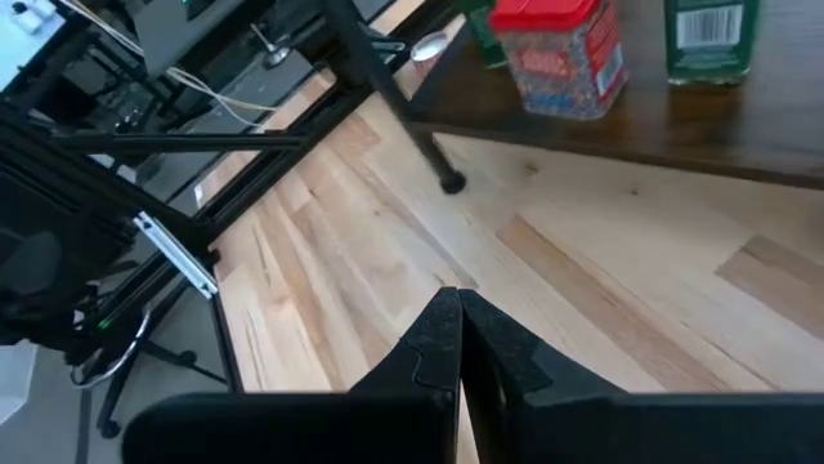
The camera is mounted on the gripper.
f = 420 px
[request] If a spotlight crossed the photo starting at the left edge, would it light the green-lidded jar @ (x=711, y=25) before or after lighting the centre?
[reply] after
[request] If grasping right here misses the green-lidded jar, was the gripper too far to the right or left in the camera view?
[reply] left
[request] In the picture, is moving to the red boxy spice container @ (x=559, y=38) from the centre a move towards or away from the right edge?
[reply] towards
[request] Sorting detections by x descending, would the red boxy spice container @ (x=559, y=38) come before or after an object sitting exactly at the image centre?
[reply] before
